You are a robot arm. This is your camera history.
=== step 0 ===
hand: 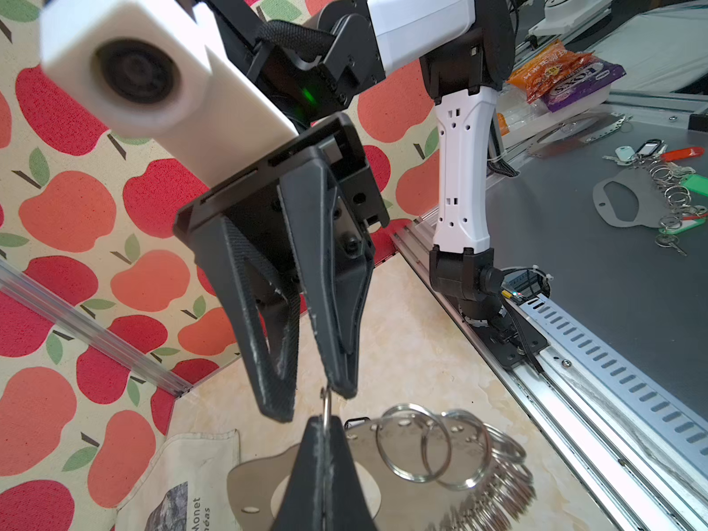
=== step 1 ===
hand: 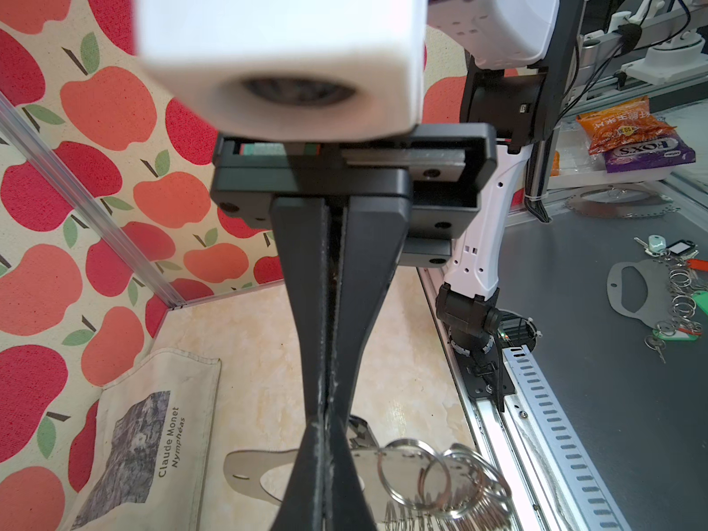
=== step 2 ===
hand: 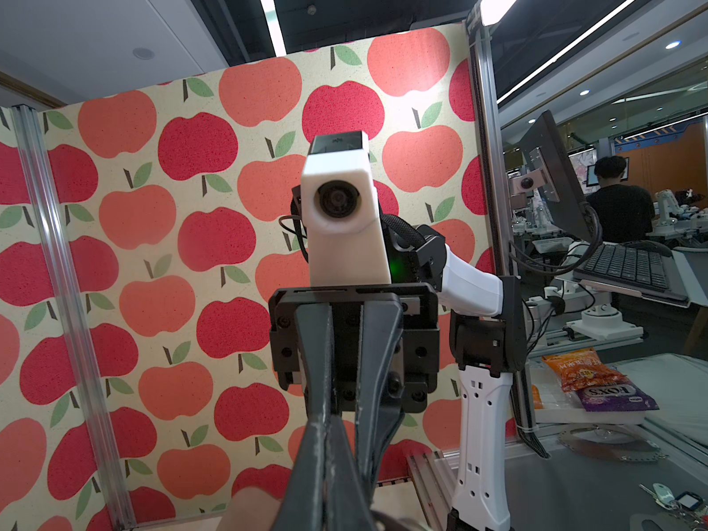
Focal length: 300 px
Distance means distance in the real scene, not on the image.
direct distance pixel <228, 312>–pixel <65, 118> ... 564mm
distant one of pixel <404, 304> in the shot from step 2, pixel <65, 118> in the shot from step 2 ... pixel <65, 118> in the shot from step 2
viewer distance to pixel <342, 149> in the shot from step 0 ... 137mm
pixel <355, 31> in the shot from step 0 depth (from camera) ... 216mm
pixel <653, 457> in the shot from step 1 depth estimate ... 421mm
